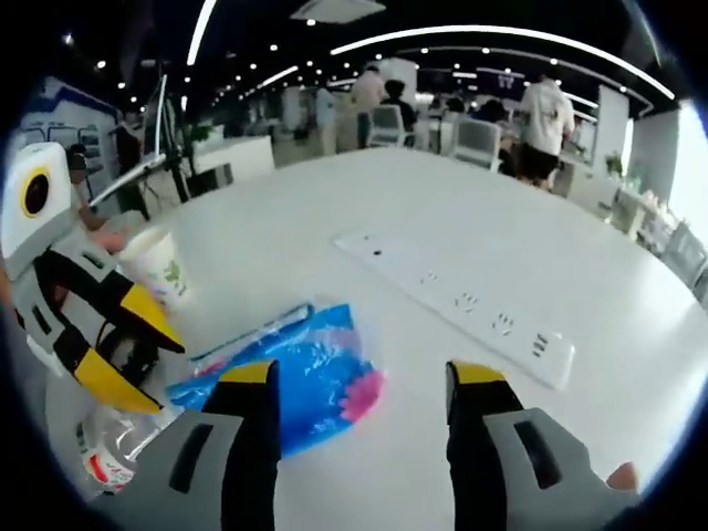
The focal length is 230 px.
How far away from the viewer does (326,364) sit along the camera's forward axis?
0.132 meters

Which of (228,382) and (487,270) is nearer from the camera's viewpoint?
(228,382)

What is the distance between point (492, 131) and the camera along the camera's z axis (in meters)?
1.562

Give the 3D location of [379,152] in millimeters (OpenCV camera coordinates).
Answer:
(76, -394, 785)

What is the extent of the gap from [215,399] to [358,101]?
3.583 metres

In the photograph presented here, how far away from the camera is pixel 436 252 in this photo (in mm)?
267

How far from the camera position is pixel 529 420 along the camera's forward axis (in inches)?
1.89

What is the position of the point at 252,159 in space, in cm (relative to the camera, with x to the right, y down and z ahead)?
(-87.8, -83.7, 167.5)

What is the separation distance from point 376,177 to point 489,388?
50.2 cm

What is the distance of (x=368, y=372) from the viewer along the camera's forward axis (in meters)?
0.137

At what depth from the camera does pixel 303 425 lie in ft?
0.373

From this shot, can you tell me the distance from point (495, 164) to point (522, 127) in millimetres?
540

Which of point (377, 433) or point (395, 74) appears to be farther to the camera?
point (395, 74)

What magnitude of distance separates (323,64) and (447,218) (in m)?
5.276

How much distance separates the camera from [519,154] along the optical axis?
1.672 meters

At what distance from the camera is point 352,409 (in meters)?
0.123

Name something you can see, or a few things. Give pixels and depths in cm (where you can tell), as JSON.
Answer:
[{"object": "clear crumpled bottle", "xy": [108, 454]}, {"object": "paper cup", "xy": [160, 266], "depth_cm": 16.6}, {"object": "long white power strip", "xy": [465, 299], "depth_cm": 20.5}, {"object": "blue packet", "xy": [315, 382], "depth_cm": 12.7}]

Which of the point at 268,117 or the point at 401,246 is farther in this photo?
the point at 268,117
